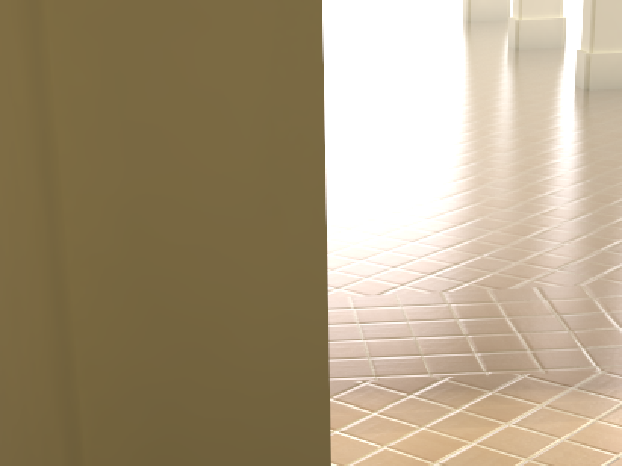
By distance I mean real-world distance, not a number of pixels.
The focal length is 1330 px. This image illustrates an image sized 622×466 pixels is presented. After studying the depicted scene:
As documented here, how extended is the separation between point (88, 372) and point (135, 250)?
0.24 metres

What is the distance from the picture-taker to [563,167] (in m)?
12.1

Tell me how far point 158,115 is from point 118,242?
232 mm

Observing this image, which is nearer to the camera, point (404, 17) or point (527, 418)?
point (527, 418)

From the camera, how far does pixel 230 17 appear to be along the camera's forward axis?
220 centimetres

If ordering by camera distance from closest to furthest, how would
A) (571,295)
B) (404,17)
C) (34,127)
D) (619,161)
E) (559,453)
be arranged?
(34,127), (559,453), (571,295), (619,161), (404,17)

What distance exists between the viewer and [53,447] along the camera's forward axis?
1978mm

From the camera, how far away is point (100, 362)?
2336 mm

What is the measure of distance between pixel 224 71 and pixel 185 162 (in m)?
0.17

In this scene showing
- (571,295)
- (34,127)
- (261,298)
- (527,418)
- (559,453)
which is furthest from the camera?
(571,295)

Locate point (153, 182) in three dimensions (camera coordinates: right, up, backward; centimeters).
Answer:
(-27, 9, -226)

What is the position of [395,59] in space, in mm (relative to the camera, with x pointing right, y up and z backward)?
(1184, 2441, -19248)

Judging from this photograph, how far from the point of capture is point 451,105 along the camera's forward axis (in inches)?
608

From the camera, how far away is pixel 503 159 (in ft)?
41.0

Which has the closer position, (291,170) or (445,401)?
(291,170)

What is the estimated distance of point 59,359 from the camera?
2102mm

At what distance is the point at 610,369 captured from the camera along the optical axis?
7.23m

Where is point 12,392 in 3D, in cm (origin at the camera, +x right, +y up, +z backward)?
(-38, -20, -164)

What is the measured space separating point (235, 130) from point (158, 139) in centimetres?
13

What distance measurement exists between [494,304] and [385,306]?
674 mm

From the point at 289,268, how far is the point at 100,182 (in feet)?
1.18

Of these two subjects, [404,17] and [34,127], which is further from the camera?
[404,17]

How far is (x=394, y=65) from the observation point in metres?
18.7
